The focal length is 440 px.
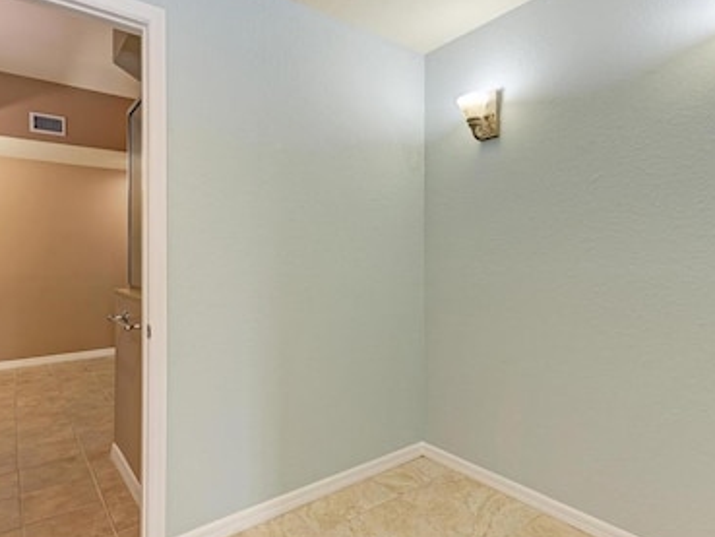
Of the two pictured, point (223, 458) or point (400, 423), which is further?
point (400, 423)

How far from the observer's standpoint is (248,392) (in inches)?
81.8

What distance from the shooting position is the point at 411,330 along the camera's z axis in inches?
110

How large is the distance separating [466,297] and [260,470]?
1458 mm

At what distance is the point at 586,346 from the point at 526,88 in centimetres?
131

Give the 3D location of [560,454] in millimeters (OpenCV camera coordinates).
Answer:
(965, 901, 2252)

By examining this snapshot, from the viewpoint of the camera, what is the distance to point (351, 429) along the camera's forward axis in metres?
2.52

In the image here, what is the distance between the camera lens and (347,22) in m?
2.41

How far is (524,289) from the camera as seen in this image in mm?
2373

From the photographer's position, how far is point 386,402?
268 centimetres

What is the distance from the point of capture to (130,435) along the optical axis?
2.38 m

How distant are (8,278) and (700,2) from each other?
233 inches

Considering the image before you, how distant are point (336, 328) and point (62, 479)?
179 centimetres

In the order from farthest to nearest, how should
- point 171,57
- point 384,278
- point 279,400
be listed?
point 384,278 → point 279,400 → point 171,57

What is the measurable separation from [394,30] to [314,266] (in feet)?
4.70

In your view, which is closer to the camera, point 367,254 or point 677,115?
point 677,115

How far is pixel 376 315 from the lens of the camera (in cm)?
262

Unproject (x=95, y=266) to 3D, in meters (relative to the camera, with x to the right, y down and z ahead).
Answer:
(-3.19, -0.02, 5.04)

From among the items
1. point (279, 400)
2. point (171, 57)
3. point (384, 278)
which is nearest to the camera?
point (171, 57)

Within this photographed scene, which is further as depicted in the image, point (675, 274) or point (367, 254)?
point (367, 254)

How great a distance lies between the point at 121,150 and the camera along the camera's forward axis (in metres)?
4.59

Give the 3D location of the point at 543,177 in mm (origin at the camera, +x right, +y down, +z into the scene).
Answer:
(901, -454, 2273)

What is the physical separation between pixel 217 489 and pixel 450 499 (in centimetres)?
120
